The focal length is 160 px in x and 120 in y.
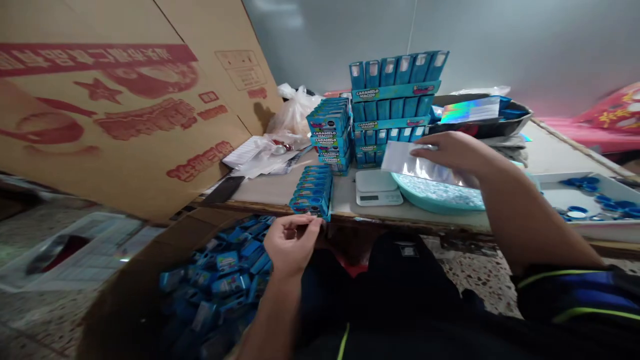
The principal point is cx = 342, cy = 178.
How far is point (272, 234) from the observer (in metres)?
0.241

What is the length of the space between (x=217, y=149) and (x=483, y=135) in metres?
1.009

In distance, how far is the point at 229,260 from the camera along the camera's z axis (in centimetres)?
68.3

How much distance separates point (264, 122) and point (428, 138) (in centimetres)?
84.9

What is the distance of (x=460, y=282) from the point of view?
0.851 metres

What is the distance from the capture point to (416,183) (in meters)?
0.437

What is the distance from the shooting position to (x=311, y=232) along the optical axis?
9.94 inches

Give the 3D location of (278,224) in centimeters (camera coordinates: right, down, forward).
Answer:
(-9.7, 9.3, 24.3)

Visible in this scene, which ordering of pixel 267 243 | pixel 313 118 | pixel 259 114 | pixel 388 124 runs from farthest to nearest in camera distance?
1. pixel 259 114
2. pixel 388 124
3. pixel 313 118
4. pixel 267 243

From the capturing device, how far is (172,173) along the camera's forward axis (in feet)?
1.657

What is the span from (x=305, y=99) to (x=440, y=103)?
0.637 metres

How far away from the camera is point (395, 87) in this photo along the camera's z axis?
0.392 metres

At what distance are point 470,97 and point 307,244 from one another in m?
0.993

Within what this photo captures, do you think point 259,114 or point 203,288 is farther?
point 259,114

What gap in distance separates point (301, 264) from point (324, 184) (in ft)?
0.786

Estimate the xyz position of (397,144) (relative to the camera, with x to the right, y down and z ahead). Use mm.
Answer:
(113, -92, 320)

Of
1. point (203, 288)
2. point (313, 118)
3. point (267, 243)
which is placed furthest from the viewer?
point (203, 288)

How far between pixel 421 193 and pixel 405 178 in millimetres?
79

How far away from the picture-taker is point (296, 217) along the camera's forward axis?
255 mm

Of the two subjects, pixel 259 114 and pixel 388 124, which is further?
pixel 259 114

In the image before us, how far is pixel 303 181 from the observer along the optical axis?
45.9 centimetres

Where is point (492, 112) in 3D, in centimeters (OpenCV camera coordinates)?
(53.8, -31.3, 56.6)

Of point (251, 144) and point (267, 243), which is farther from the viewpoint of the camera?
point (251, 144)
